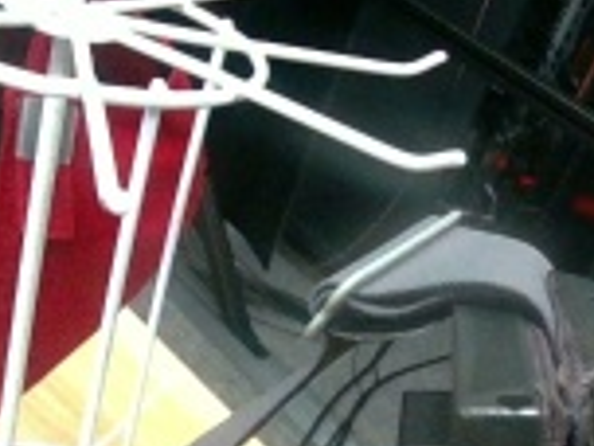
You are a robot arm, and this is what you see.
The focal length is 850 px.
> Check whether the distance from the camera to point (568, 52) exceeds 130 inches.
no
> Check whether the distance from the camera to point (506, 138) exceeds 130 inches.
no
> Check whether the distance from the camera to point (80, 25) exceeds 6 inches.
yes
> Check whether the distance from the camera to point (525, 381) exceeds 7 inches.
no
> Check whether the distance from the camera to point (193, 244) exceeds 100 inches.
no
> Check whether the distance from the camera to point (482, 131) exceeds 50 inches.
yes
